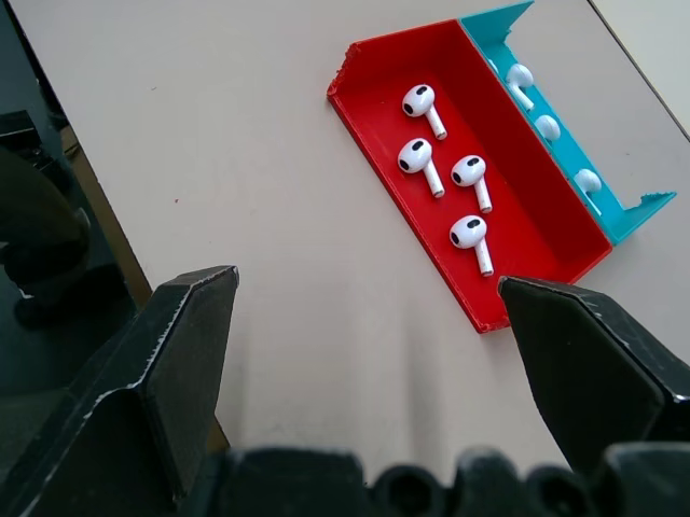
Q1. Which is more close to camera, pixel (541, 270) or pixel (229, 147)?
A1. pixel (229, 147)

Q2. what depth is pixel (404, 362) at
A2. 184 mm

Q3. how far past pixel (113, 141) is pixel (635, 51), depth-wise
A3. 165 mm

Q4. Tell me: pixel (533, 232) or pixel (301, 307), which is nearer the camera?
A4. pixel (301, 307)

Q5. Give an estimate of the distance between pixel (113, 141) and pixel (635, 51).
A5. 386 mm

